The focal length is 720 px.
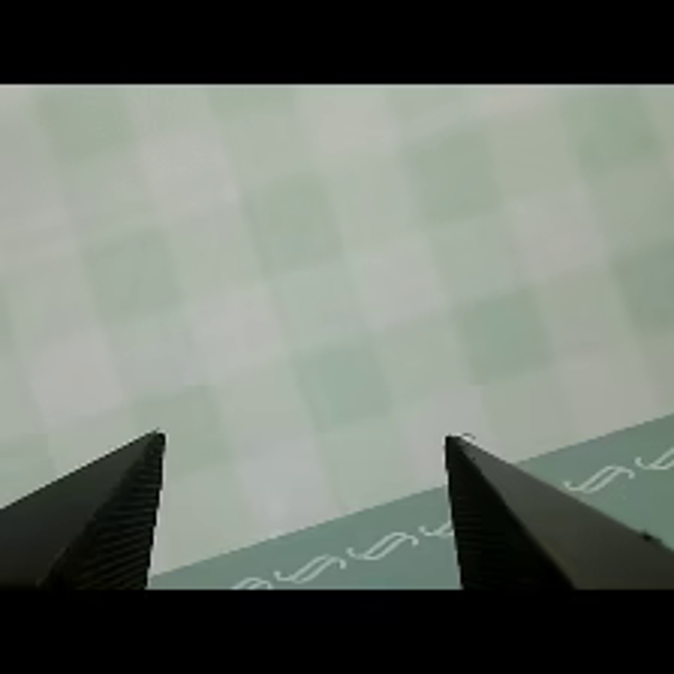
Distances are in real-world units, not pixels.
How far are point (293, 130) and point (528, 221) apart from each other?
11.5 centimetres

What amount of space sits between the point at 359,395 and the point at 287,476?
49 mm

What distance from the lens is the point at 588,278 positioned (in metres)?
0.331

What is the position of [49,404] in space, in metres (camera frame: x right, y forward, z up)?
(-0.119, 0.327, -0.025)

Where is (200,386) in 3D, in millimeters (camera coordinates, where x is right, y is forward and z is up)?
(-52, 328, -17)

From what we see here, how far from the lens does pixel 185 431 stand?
1.072ft

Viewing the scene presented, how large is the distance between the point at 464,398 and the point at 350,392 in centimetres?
5.2

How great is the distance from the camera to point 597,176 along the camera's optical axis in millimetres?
332

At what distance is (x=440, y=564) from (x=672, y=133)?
0.225 meters

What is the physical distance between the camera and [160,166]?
1.084 feet

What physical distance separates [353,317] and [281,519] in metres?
0.097

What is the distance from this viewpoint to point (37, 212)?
1.080 feet

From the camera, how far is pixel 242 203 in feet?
1.084

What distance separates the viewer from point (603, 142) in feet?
1.092

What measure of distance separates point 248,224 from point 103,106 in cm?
8.6

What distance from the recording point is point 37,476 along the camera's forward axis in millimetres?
325

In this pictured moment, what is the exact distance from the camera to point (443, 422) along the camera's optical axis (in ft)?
1.078

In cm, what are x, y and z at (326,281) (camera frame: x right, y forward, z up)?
(0.6, 33.0, 3.1)
